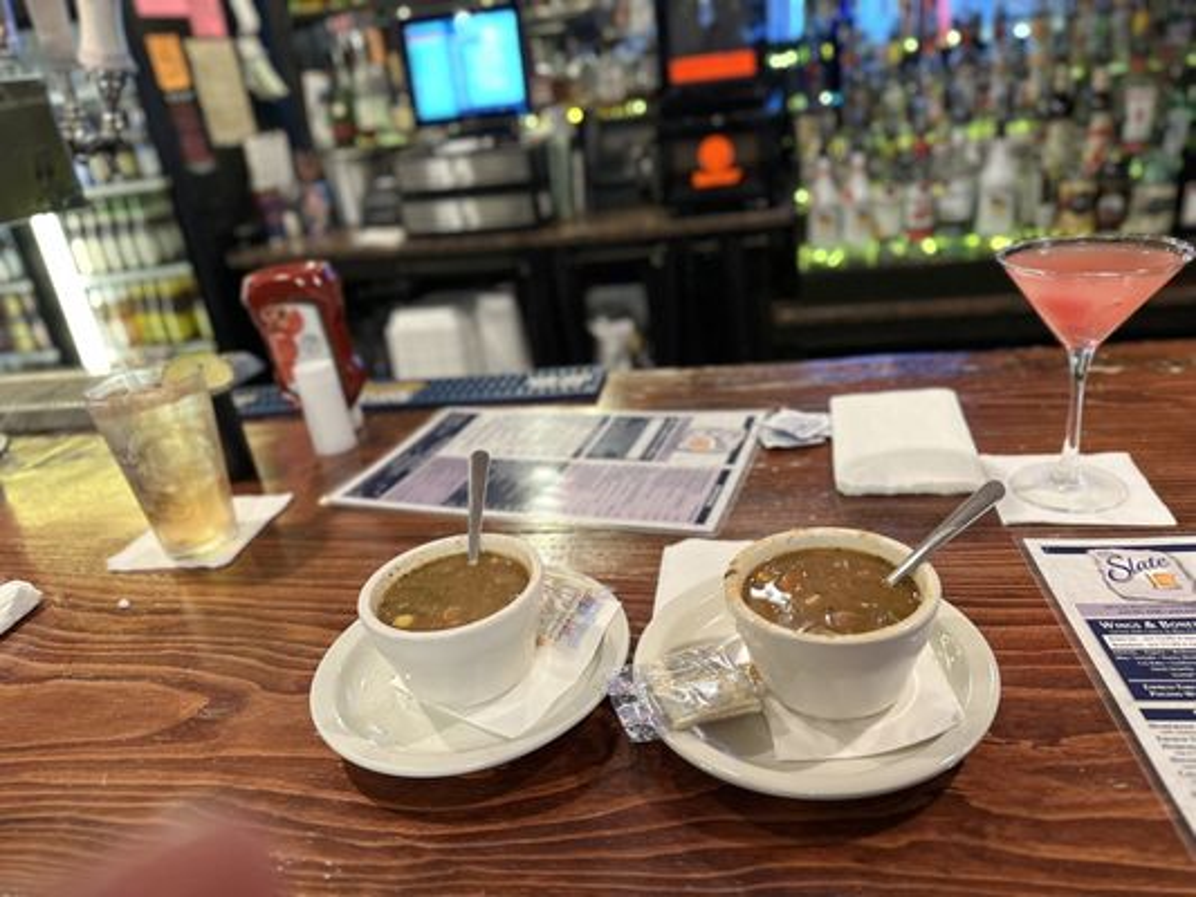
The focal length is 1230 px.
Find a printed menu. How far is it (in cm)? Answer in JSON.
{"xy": [571, 467], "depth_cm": 85.3}
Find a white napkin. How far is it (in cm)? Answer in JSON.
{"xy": [808, 732], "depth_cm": 54.6}
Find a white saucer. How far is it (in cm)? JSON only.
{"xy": [824, 779], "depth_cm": 52.0}
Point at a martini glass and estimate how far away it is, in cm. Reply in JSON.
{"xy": [1084, 324], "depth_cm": 72.0}
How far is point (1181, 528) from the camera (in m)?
0.68
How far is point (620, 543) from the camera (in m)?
0.74
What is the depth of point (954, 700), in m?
0.55
